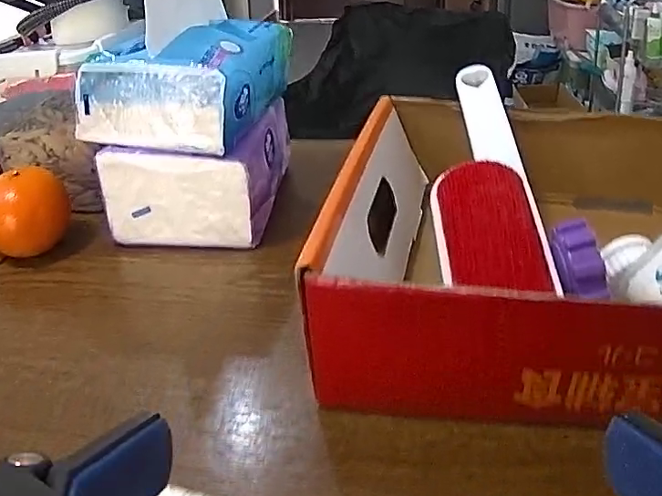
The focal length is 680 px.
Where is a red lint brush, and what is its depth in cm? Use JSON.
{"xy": [487, 220], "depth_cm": 34.2}
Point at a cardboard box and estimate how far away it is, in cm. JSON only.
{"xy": [401, 343], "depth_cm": 26.7}
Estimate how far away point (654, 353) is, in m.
0.252
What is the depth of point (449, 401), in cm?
28.1
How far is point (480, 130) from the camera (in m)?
0.404
